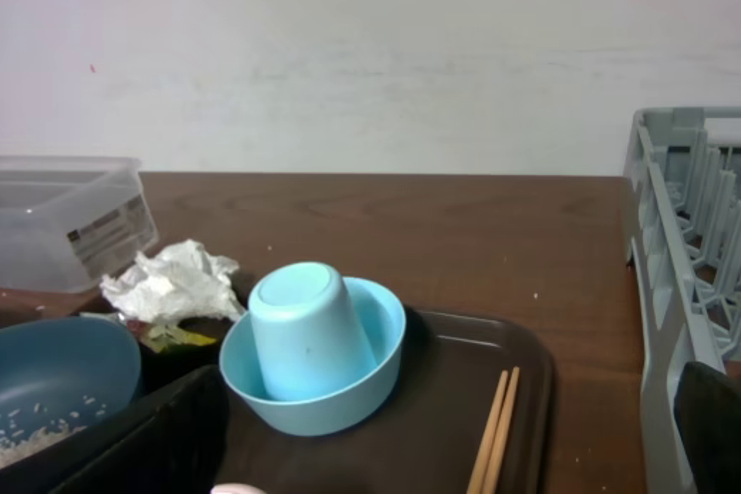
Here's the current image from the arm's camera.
Which direction, left or right, do you sweep the pale blue-white cup to get it farther from the gripper, as the camera sees it? -> Left
From the camera's view, which side of the gripper, right or left, is the same side the tissue is on? -> Left
For the pale blue-white cup and the tissue to be equally far from the camera by moving only the pale blue-white cup, should the pale blue-white cup go away from the camera or toward the camera? -> Away from the camera
On a centred gripper, which side is a bumper pad against the tissue least needed, right or left? -> Right
In the camera's view, which direction should the gripper travel to get farther from the pale blue-white cup, left or right? -> Right
